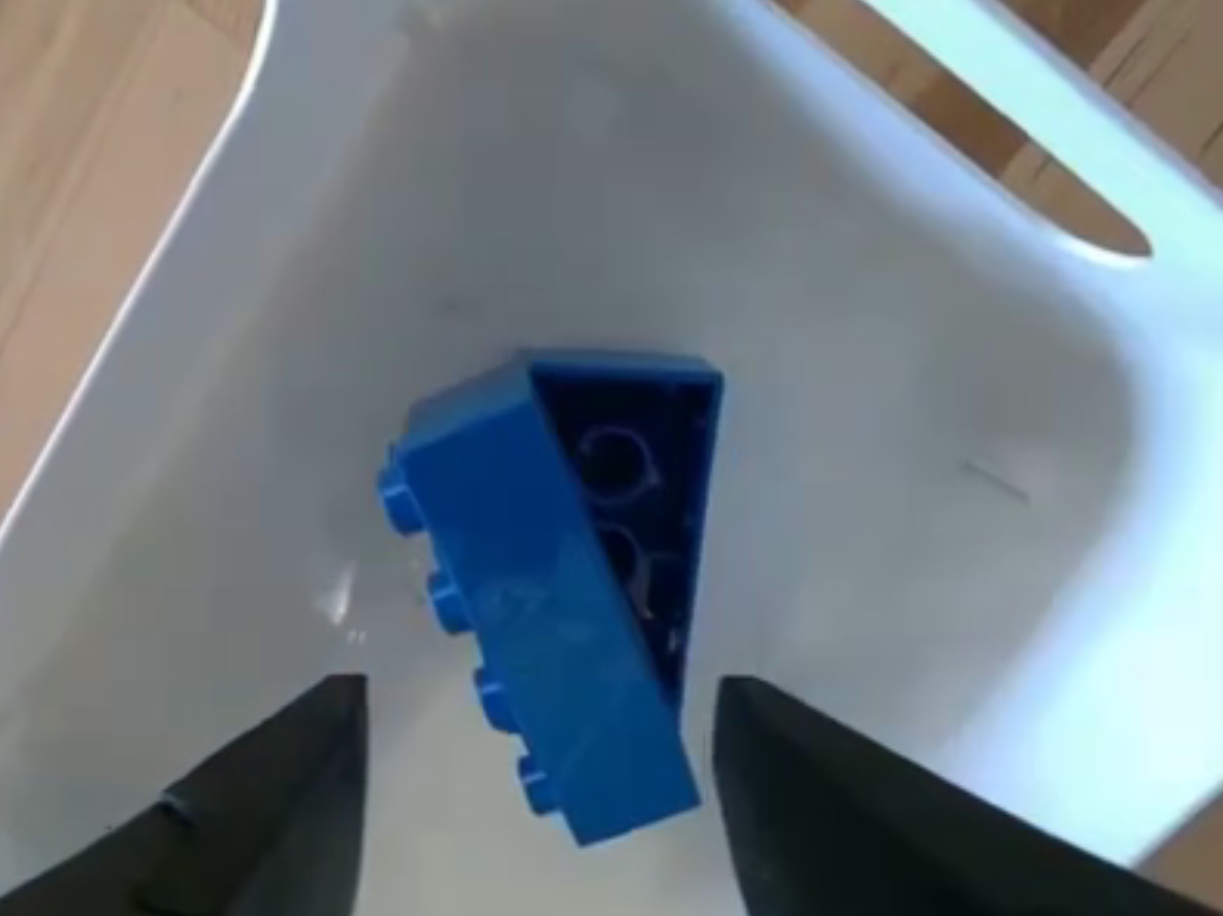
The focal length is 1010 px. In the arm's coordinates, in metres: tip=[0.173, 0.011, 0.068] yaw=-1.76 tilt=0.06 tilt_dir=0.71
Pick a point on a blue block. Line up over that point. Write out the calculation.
Blue block: at (552, 462)
Where the gripper would land: (549, 633)
Offset right in the picture ≈ 0.001 m
Offset up in the picture ≈ 0.024 m
Picture right, in the arm's axes = (cos(yaw), sin(yaw)) = (cos(-1.76), sin(-1.76)) = (-0.188, -0.982)
Picture up, in the arm's axes = (-sin(yaw), cos(yaw)) = (0.982, -0.188)
Move = offset right * picture right + offset up * picture up = 0.001 * (-0.188, -0.982) + 0.024 * (0.982, -0.188) = (0.023, -0.005) m
Target = tip + move = (0.173, 0.011) + (0.023, -0.005) = (0.196, 0.006) m
Length of the move = sqrt(0.023^2 + (-0.005)^2) = 0.024 m
Already lined up (within 0.02 m)? 0.024 >= 0.02, so no
